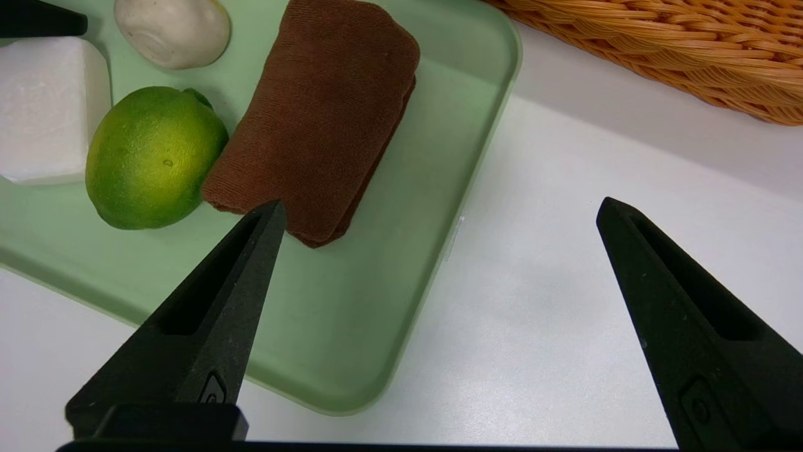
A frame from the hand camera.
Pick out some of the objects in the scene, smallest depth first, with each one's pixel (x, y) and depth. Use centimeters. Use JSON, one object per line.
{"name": "black plastic part", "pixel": [723, 378], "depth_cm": 6.8}
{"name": "black plastic part", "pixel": [196, 346], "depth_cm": 6.9}
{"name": "wicker basket", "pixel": [746, 56], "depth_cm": 17.0}
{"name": "green lime", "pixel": [150, 158], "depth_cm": 20.3}
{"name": "brown folded cloth", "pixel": [335, 86], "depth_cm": 20.9}
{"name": "white block", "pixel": [55, 92], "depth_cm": 24.4}
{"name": "green tray", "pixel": [337, 318], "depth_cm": 25.3}

